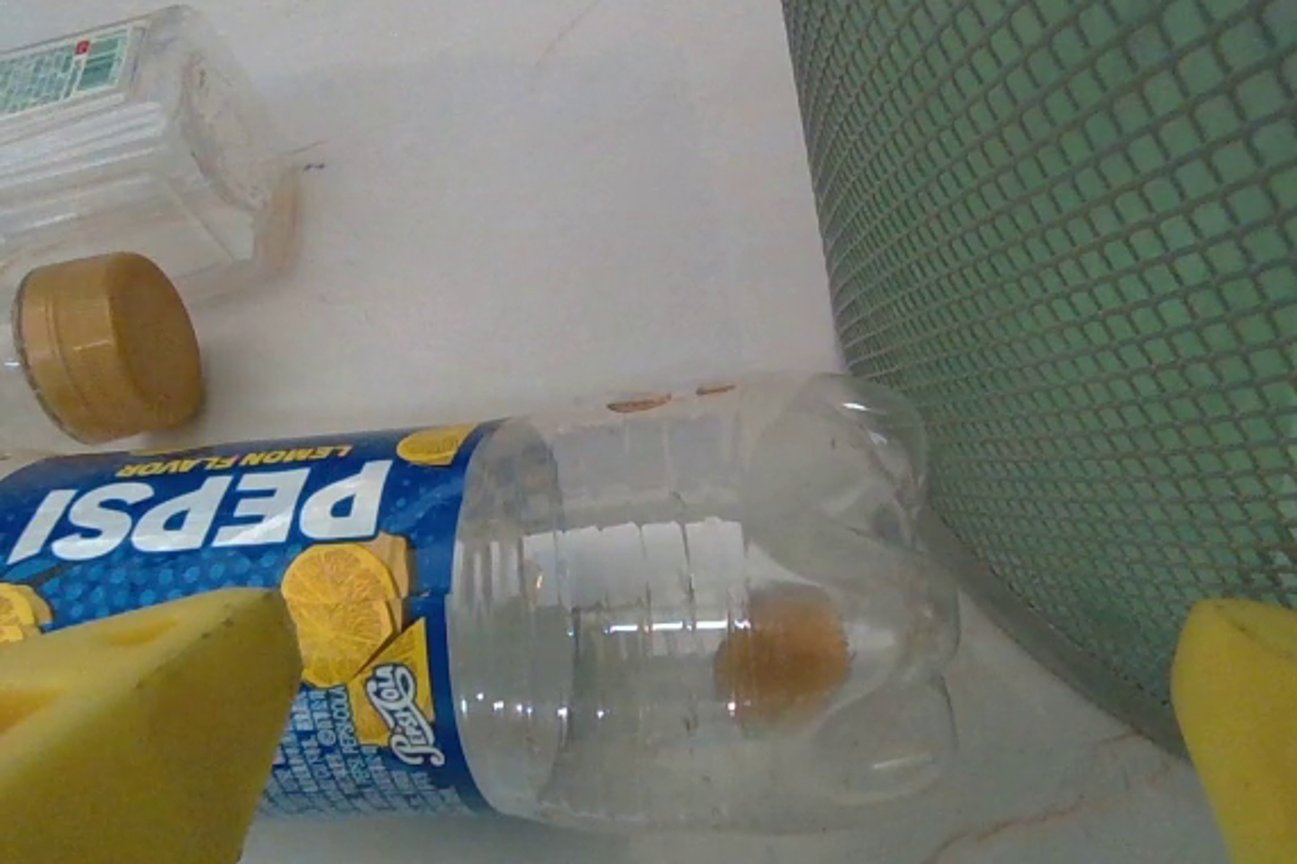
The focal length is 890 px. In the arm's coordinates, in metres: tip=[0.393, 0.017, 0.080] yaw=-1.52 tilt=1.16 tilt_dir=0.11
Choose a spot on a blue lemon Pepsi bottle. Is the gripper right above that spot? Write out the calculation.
Blue lemon Pepsi bottle: pixel (681, 627)
Going straight down, the gripper lands at: (749, 687)
Error right in the picture ≈ -0.009 m
Error up in the picture ≈ 0.006 m
Picture right, in the arm's axes = (cos(yaw), sin(yaw)) = (cos(-1.52), sin(-1.52)) = (0.051, -0.999)
Picture up, in the arm's axes = (-sin(yaw), cos(yaw)) = (0.999, 0.051)
Move = error right × picture right + error up × picture up = -0.009 × (0.051, -0.999) + 0.006 × (0.999, 0.051) = (0.006, 0.009) m
Target = tip + move = (0.393, 0.017) + (0.006, 0.009) = (0.399, 0.026) m
Length of the move = √(0.006² + 0.009²) = 0.011 m
Lined up (within 0.02 m)? 0.011 < 0.02, so yes
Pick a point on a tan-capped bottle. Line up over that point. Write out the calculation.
Tan-capped bottle: pixel (103, 343)
Going straight down, the gripper lands at: (749, 687)
Error right in the picture ≈ -0.132 m
Error up in the picture ≈ 0.075 m
Picture right, in the arm's axes = (cos(yaw), sin(yaw)) = (cos(-1.52), sin(-1.52)) = (0.051, -0.999)
Picture up, in the arm's axes = (-sin(yaw), cos(yaw)) = (0.999, 0.051)
Move = error right × picture right + error up × picture up = -0.132 × (0.051, -0.999) + 0.075 × (0.999, 0.051) = (0.068, 0.136) m
Target = tip + move = (0.393, 0.017) + (0.068, 0.136) = (0.461, 0.153) m
Length of the move = √(0.068² + 0.136²) = 0.152 m
Lined up already (within 0.02 m)? 0.152 ≥ 0.02, so no
